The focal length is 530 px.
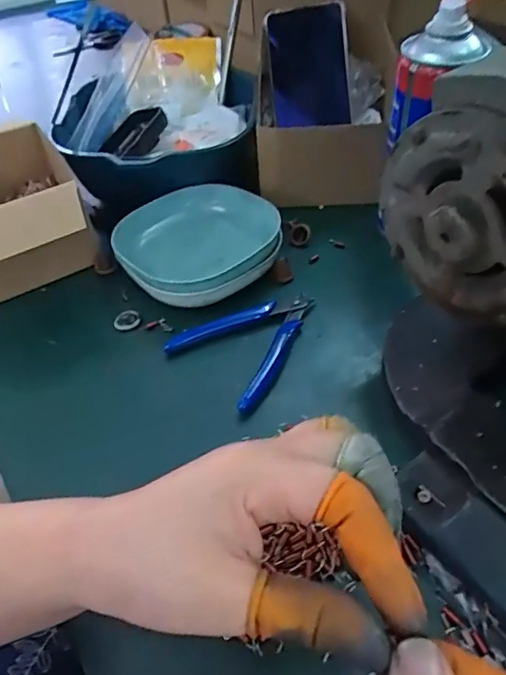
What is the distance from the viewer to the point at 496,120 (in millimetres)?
254

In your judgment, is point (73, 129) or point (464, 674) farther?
point (73, 129)

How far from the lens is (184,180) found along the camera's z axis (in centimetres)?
49.3

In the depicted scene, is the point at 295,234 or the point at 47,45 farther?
the point at 47,45

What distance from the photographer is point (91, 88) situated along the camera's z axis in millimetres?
556

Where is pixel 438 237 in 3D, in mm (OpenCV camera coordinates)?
(105, -56, 298)

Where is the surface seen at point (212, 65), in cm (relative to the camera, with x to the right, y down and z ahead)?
(-4.3, -29.1, 56.7)

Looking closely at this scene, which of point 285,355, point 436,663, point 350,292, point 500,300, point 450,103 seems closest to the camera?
point 436,663

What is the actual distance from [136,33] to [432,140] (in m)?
0.414

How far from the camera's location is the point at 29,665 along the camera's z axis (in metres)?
0.350

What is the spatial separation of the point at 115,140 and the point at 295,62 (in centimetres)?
19.8

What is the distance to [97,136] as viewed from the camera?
21.62 inches

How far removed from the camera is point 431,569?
0.934 ft

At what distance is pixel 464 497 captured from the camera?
28.6 cm

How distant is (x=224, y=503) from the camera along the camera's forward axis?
191mm

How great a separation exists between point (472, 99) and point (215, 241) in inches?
9.90

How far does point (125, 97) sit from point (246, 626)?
0.531 m

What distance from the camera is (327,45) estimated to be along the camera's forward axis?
1.564ft

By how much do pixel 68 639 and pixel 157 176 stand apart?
375 mm

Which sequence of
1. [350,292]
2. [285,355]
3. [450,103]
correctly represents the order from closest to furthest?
[450,103], [285,355], [350,292]

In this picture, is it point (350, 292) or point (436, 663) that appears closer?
point (436, 663)

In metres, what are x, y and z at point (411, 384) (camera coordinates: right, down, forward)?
(0.104, 0.031, 0.346)

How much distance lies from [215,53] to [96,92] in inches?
5.18
